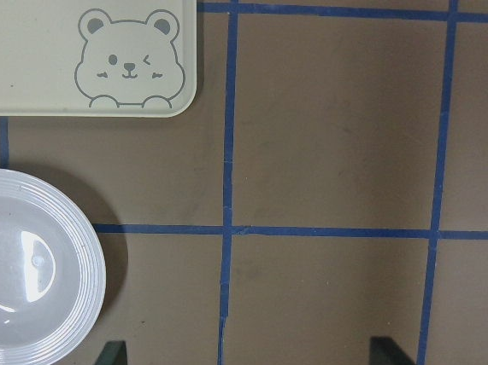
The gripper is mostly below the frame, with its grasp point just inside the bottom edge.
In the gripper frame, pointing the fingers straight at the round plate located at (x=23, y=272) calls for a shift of 23 cm left and 5 cm down.
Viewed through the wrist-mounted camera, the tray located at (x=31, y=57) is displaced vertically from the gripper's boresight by 18 cm up.
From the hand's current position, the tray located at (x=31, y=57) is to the left.
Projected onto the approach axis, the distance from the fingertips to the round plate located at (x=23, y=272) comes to 28 cm.
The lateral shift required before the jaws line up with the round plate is 23 cm left.
